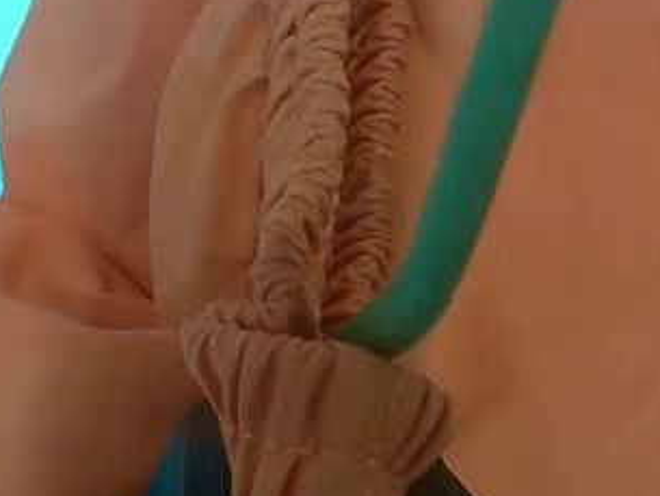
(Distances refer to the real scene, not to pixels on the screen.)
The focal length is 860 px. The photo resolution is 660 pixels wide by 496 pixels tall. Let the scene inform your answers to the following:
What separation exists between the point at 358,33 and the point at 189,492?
51 millimetres

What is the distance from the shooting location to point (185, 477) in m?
0.066

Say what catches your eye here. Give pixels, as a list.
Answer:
- wire hanger (500, 72)

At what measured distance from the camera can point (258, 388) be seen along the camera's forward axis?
2.52 inches

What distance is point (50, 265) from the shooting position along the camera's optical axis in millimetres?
105

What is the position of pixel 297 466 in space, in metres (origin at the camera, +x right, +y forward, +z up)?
(-0.002, 0.062, -0.016)

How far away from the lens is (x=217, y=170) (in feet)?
0.300

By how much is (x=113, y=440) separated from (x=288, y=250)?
30 millimetres

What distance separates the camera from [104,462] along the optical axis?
85 millimetres

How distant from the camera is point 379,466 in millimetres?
64

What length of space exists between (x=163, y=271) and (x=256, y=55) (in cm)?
2.6

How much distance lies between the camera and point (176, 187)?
9.6 cm

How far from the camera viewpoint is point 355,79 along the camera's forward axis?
8.8 cm

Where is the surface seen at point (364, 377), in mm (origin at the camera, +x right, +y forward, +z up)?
(3, 64, -10)
